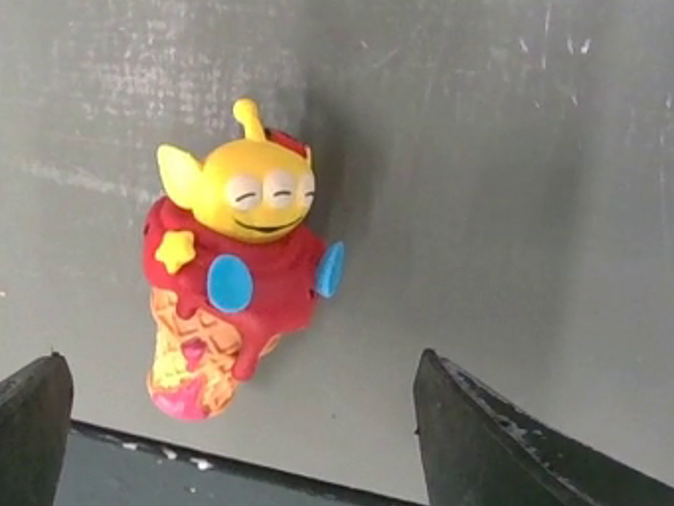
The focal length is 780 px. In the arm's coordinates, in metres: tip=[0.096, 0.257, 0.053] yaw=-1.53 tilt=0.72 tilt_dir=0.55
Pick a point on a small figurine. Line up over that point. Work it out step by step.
Small figurine: at (238, 271)
Where the gripper would land: (270, 348)
Error right in the image ≈ -0.003 m
Error up in the image ≈ 0.018 m
Image right, in the arm's axes = (cos(yaw), sin(yaw)) = (cos(-1.53), sin(-1.53)) = (0.041, -0.999)
Image up, in the arm's axes = (-sin(yaw), cos(yaw)) = (0.999, 0.041)
Move = error right × image right + error up × image up = -0.003 × (0.041, -0.999) + 0.018 × (0.999, 0.041) = (0.018, 0.004) m
Goal = tip + move = (0.096, 0.257) + (0.018, 0.004) = (0.114, 0.261) m
Distance to move = √(0.018² + 0.004²) = 0.018 m
Lined up before the move (within 0.02 m)? 0.018 < 0.02, so yes
